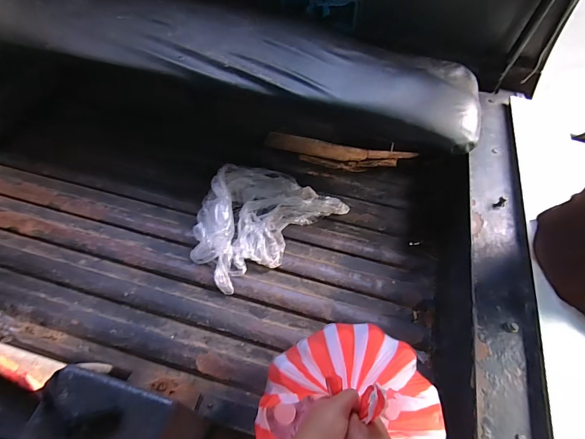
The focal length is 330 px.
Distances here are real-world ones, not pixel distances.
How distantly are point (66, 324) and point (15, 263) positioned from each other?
27.6 cm

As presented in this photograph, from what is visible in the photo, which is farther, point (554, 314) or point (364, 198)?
point (364, 198)

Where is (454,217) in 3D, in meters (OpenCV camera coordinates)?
(0.428, -0.004, 0.889)

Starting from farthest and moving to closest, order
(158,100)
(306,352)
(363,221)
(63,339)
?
(158,100) > (363,221) > (63,339) > (306,352)

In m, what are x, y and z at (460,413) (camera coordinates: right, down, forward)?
(0.322, 0.374, 0.631)

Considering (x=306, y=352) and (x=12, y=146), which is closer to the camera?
(x=306, y=352)

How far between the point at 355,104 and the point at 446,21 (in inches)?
20.26

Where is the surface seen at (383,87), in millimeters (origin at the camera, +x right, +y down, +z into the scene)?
(233, -338, 872)

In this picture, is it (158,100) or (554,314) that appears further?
(158,100)

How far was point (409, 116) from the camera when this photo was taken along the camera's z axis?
0.859 meters

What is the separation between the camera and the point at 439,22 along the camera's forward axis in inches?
43.28

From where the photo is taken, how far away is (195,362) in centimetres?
79.4

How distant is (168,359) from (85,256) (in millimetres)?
408

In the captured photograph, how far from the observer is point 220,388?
767mm

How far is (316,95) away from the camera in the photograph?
34.61 inches

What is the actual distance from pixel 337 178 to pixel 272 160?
0.248m

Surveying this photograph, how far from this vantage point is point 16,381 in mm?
575

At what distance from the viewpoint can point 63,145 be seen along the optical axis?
1154 mm

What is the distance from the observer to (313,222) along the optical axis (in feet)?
3.439

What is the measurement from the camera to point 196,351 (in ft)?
2.650

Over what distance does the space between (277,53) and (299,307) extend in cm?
69.9

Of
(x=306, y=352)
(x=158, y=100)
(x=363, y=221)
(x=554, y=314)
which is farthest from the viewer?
(x=158, y=100)

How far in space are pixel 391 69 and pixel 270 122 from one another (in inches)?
18.22
